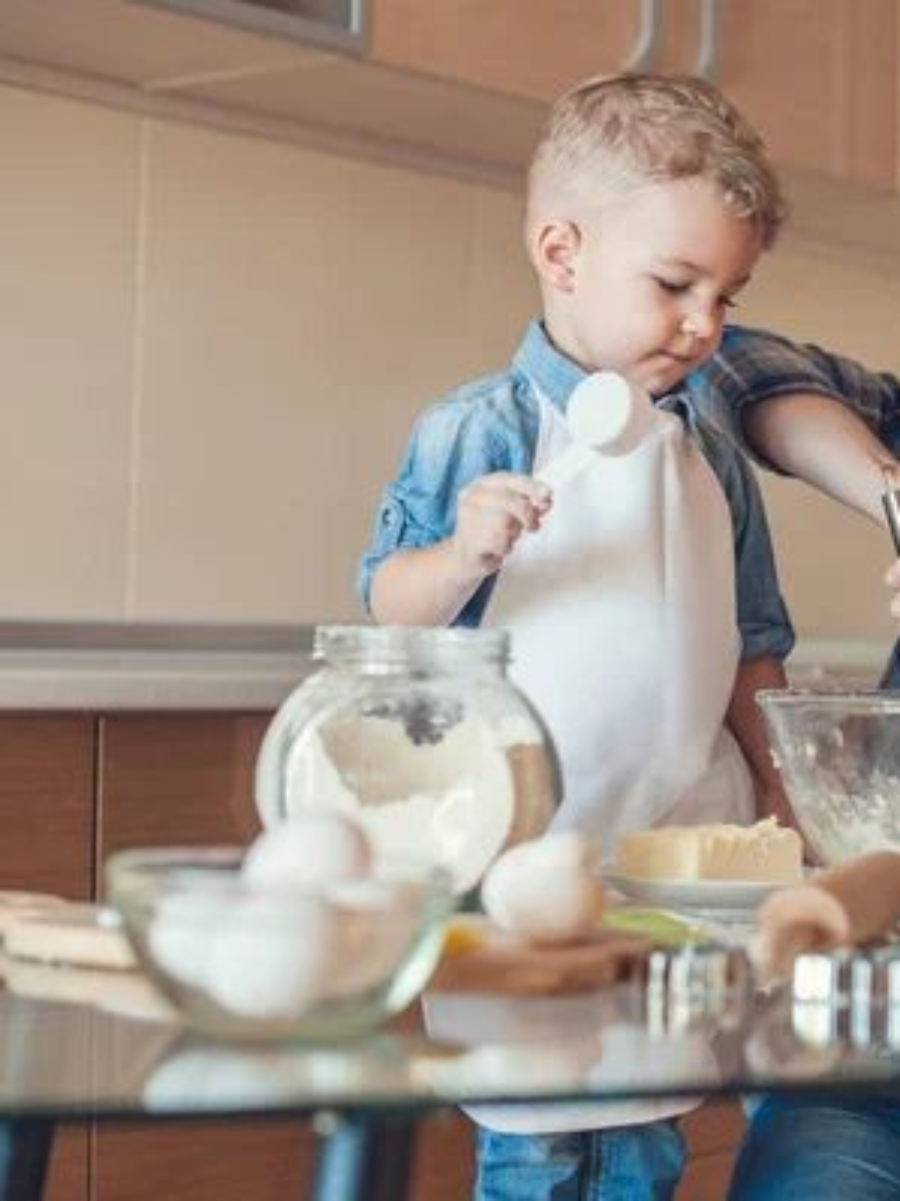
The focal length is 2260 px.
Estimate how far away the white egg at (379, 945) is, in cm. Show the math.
Opposite edges: (371, 878), (371, 988)
Physical size ≈ 3.2 cm
Size in the image = 988 - 878 = 110 px
Distance = focal length · physical size / size in the image = 2260 · 3.2 / 110 = 65.7 cm
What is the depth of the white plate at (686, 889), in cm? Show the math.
Opposite edges: (602, 870), (793, 879)
Physical size ≈ 8.1 cm
Size in the image = √((793 - 602)² + (879 - 870)²) = 191 px
Distance = focal length · physical size / size in the image = 2260 · 8.1 / 191 = 95.8 cm
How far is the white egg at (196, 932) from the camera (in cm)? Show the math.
Opposite edges: (213, 880), (172, 979)
Physical size ≈ 3.1 cm
Size in the image = √((213 - 172)² + (979 - 880)²) = 107 px
Distance = focal length · physical size / size in the image = 2260 · 3.1 / 107 = 65.5 cm
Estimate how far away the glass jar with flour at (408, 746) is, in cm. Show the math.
Opposite edges: (255, 765), (559, 765)
Physical size ≈ 11.7 cm
Size in the image = 559 - 255 = 304 px
Distance = focal length · physical size / size in the image = 2260 · 11.7 / 304 = 87.0 cm
